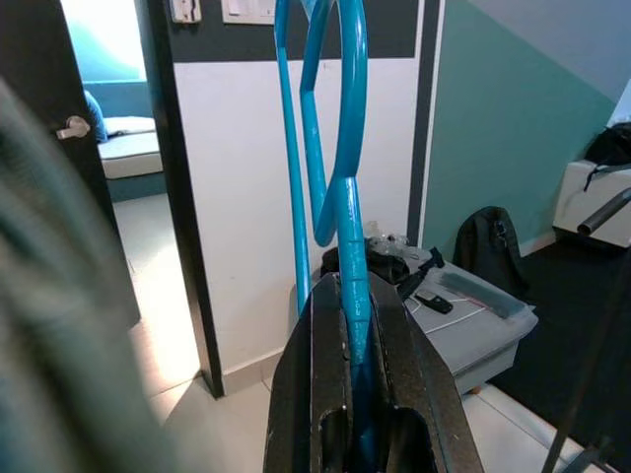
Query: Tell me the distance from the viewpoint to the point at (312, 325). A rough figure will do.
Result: It's about 8 cm away.
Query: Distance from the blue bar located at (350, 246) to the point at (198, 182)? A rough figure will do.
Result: They're about 97 cm apart.
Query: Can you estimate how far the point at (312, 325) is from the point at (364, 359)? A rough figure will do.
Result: Around 1 cm.
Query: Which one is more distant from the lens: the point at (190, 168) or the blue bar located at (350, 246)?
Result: It's the point at (190, 168).
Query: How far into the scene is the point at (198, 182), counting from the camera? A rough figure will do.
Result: Roughly 100 cm from the viewpoint.
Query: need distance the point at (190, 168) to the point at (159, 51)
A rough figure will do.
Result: 27 cm
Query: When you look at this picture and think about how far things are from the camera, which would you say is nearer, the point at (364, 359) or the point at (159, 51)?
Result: It looks like the point at (364, 359) is nearer.
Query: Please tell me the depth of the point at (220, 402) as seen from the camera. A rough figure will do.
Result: 119 cm from the camera.
